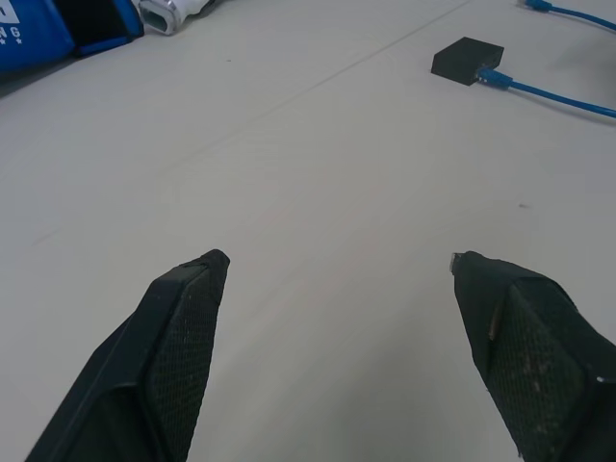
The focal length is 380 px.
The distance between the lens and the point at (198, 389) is 0.079 meters.
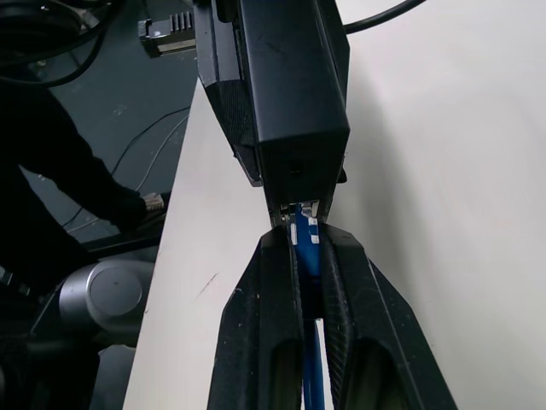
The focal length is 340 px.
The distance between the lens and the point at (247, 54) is 0.080 meters.
